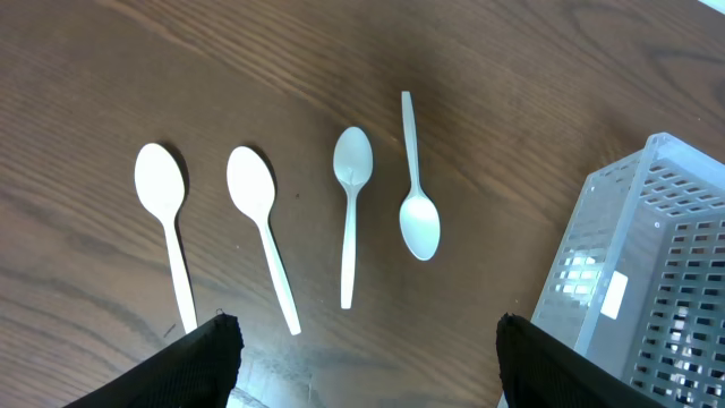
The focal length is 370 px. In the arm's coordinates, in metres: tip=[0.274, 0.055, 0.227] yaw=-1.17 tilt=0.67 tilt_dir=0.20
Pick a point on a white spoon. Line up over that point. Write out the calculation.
White spoon: pixel (354, 151)
Going straight down, the gripper lands at: (322, 294)
Error right in the picture: about 0.025 m
Error up in the picture: about 0.134 m
Picture right, in the arm's axes = (cos(yaw), sin(yaw)) = (cos(-1.17), sin(-1.17)) = (0.390, -0.921)
Picture up, in the arm's axes = (-sin(yaw), cos(yaw)) = (0.921, 0.390)
Move = error right * picture right + error up * picture up = 0.025 * (0.390, -0.921) + 0.134 * (0.921, 0.390) = (0.133, 0.029) m
New position = tip + move = (0.274, 0.055) + (0.133, 0.029) = (0.407, 0.084) m
Distance to move = sqrt(0.133^2 + 0.029^2) = 0.136 m
Lined up already (within 0.02 m)? 0.136 >= 0.02, so no
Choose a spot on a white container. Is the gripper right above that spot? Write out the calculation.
White container: pixel (630, 306)
Going straight down, the gripper lands at: (322, 294)
Error right in the picture: about 0.305 m
Error up in the picture: about -0.012 m
Picture right, in the arm's axes = (cos(yaw), sin(yaw)) = (cos(-1.17), sin(-1.17)) = (0.390, -0.921)
Picture up, in the arm's axes = (-sin(yaw), cos(yaw)) = (0.921, 0.390)
Move = error right * picture right + error up * picture up = 0.305 * (0.390, -0.921) + (-0.012) * (0.921, 0.390) = (0.108, -0.286) m
New position = tip + move = (0.274, 0.055) + (0.108, -0.286) = (0.382, -0.231) m
Distance to move = sqrt(0.108^2 + (-0.286)^2) = 0.306 m
Lined up (within 0.02 m)? 0.306 >= 0.02, so no
